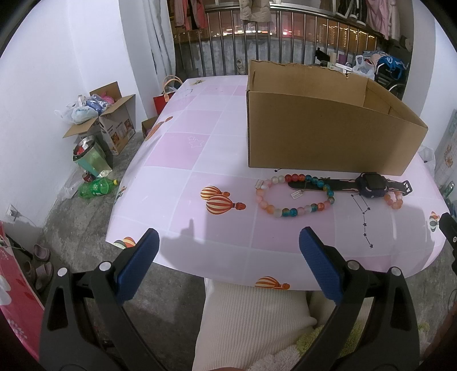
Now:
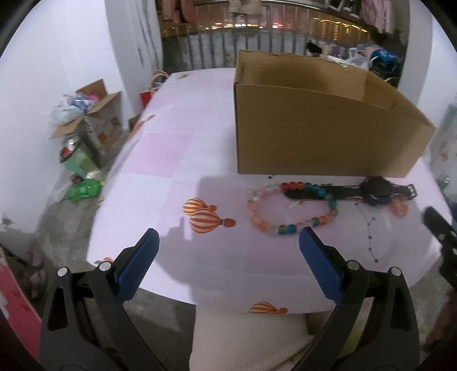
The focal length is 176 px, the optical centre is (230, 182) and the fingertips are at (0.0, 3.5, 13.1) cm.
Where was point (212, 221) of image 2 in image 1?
[225, 204]
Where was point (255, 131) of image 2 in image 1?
[262, 130]
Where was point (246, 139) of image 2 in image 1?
[255, 136]
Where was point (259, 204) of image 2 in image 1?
[266, 191]
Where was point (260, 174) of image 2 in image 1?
[267, 168]
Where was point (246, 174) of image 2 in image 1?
[256, 167]
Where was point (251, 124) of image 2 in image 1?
[259, 124]
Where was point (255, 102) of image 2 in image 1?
[262, 106]
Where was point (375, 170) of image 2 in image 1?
[371, 167]
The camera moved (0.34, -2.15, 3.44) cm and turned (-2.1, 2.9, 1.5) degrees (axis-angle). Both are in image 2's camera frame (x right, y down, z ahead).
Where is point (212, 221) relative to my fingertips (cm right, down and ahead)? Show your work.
Match in image 1: (225, 204)
Lens distortion: small
With the camera's turn undone = (225, 204) rotated by (2.1, -2.9, -1.5) degrees = (217, 198)
Parallax in y = 198 - 221 = -23 px
Pixels from centre = 198 - 182 = 16 px
Depth = (focal length × move down - pixels from centre × move ahead) / parallax = (176 × (-2.15) - 16 × 3.44) / (-23) = (-378.4 - 55.04) / (-23) = -433.44 / (-23) = 18.8 cm
Right of the camera ≈ -2.0 cm
Down from the camera ≈ 4.3 cm
Offset = (right, down, depth) - fingertips = (-2.0, 4.3, 18.8) - (0.0, 3.5, 13.1) = (-2.0, 0.8, 5.7) cm
Between the fingers? no
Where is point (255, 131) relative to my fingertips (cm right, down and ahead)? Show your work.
Match in image 1: (262, 130)
Lens distortion: small
With the camera's turn undone = (262, 130) rotated by (2.1, -2.9, -1.5) degrees = (252, 123)
Parallax in y = 123 - 131 = -8 px, too small to triangulate
Depth by eye ≈ 17.0 cm
Right of the camera ≈ 2.5 cm
Down from the camera ≈ -5.1 cm
Offset = (right, down, depth) - fingertips = (2.5, -5.1, 17.0) - (0.0, 3.5, 13.1) = (2.5, -8.6, 3.9) cm
Between the fingers? no
